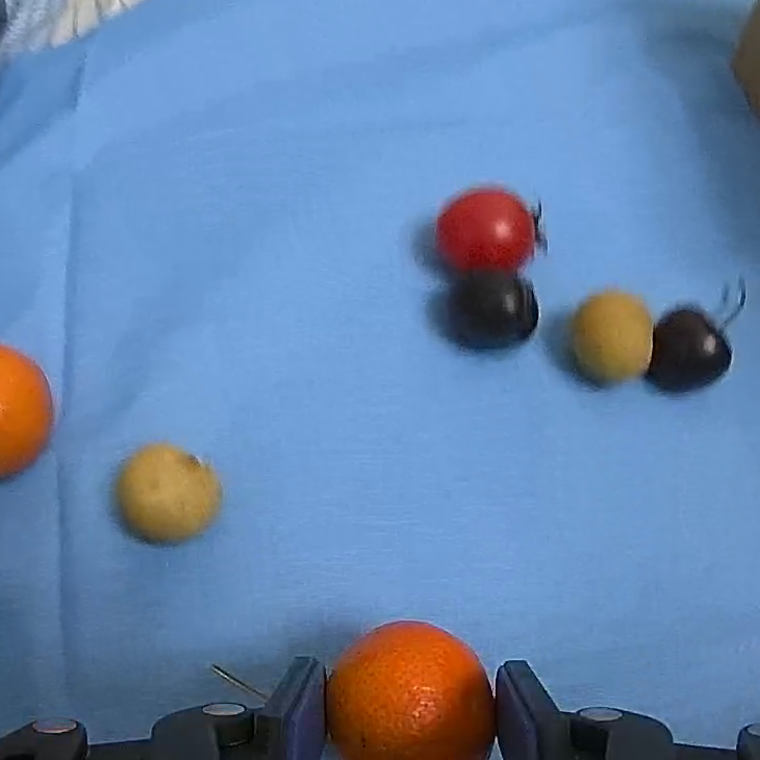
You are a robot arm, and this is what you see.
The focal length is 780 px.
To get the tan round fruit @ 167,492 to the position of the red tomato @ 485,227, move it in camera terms 85 millimetres right, 83 millimetres up and 42 millimetres forward.
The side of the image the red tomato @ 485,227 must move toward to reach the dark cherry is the right.
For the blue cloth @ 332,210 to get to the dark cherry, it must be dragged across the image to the right.
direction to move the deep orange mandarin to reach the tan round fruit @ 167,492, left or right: left
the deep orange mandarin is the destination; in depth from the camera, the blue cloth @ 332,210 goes closer
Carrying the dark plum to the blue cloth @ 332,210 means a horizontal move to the left in the frame.
